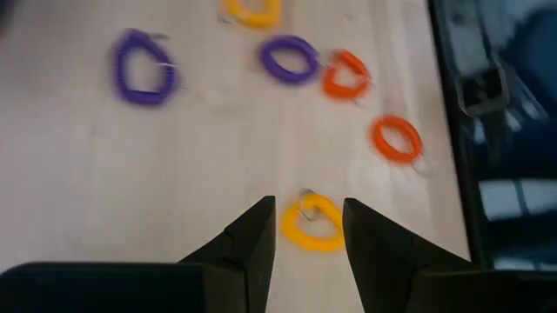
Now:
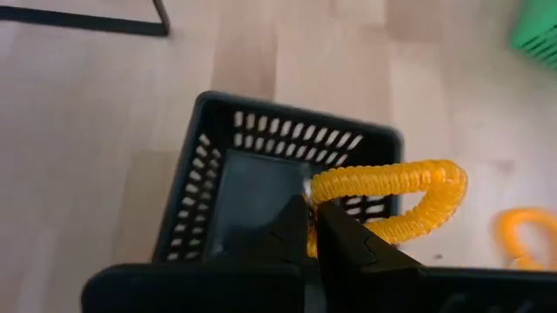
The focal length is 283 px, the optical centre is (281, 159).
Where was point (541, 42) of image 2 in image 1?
out of view
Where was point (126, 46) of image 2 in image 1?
out of view
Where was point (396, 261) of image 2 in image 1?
on the gripper
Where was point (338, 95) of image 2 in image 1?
out of view
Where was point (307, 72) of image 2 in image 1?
out of view
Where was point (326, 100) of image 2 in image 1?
out of view
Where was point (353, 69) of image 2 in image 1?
out of view
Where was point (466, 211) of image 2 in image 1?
out of view
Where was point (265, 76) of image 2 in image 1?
out of view
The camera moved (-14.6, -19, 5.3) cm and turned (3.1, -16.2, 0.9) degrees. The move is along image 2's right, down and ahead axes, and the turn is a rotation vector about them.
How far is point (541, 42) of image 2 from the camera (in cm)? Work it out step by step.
Match in image 1: out of view, so can't triangulate
Estimated depth ≈ 24.3 cm
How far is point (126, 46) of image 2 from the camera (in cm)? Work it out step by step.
Match in image 1: out of view, so can't triangulate
Estimated depth ≈ 21.5 cm
